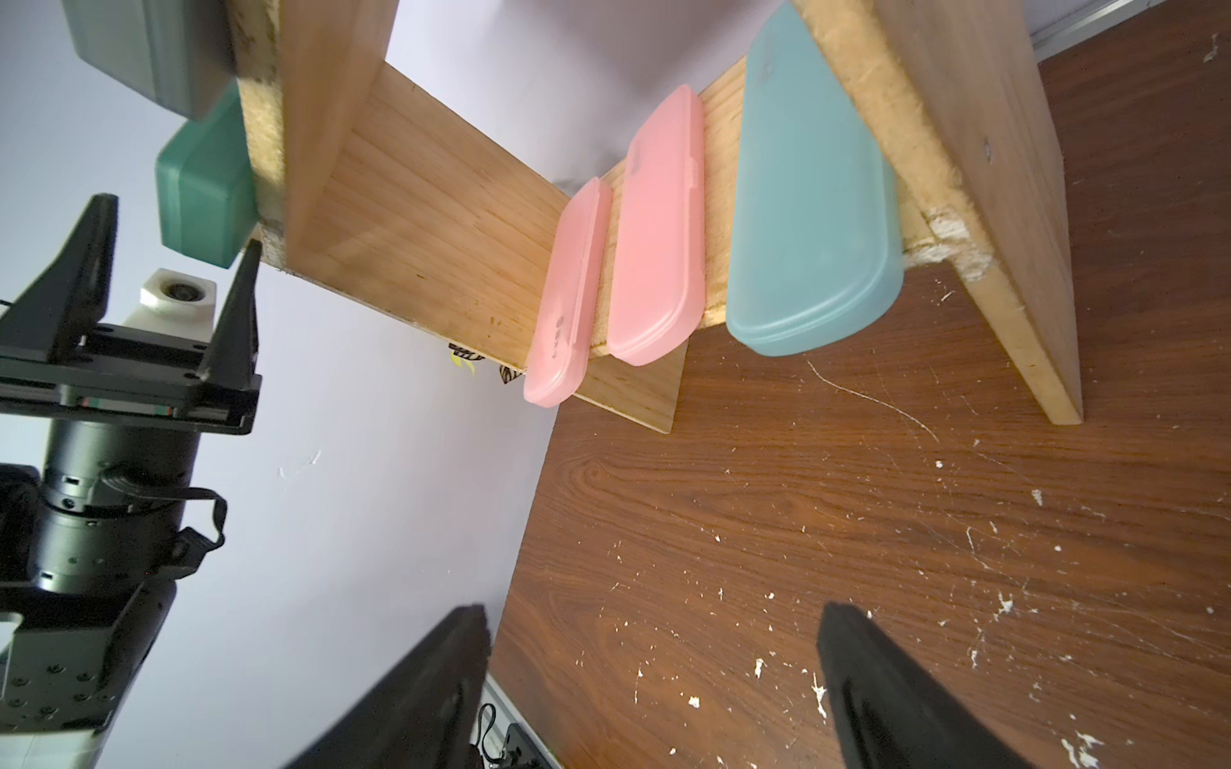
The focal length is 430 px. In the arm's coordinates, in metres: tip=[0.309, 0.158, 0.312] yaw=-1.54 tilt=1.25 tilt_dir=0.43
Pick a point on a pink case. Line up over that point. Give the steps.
Pink case: pixel (660, 247)
Going straight down, the gripper lands at: (1021, 680)
Offset right in the picture ≈ -0.045 m
Offset up in the picture ≈ 0.210 m
Picture right, in the arm's axes = (cos(yaw), sin(yaw)) = (cos(-1.54), sin(-1.54)) = (0.031, -1.000)
Picture up, in the arm's axes = (-sin(yaw), cos(yaw)) = (1.000, 0.031)
Move = offset right · picture right + offset up · picture up = -0.045 · (0.031, -1.000) + 0.210 · (1.000, 0.031) = (0.209, 0.052) m
Target = tip + move = (0.309, 0.158) + (0.209, 0.052) = (0.518, 0.210) m
Distance to move = √(0.209² + 0.052²) = 0.215 m
Lined up to begin with (within 0.02 m)? 0.215 ≥ 0.02, so no
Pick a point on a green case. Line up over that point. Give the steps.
Green case: pixel (202, 169)
Going straight down, the gripper lands at: (1021, 680)
Offset right in the picture ≈ -0.156 m
Offset up in the picture ≈ 0.194 m
Picture right, in the arm's axes = (cos(yaw), sin(yaw)) = (cos(-1.54), sin(-1.54)) = (0.031, -1.000)
Picture up, in the arm's axes = (-sin(yaw), cos(yaw)) = (1.000, 0.031)
Move = offset right · picture right + offset up · picture up = -0.156 · (0.031, -1.000) + 0.194 · (1.000, 0.031) = (0.189, 0.162) m
Target = tip + move = (0.309, 0.158) + (0.189, 0.162) = (0.498, 0.320) m
Distance to move = √(0.189² + 0.162²) = 0.249 m
Lined up to begin with (within 0.02 m)? 0.249 ≥ 0.02, so no
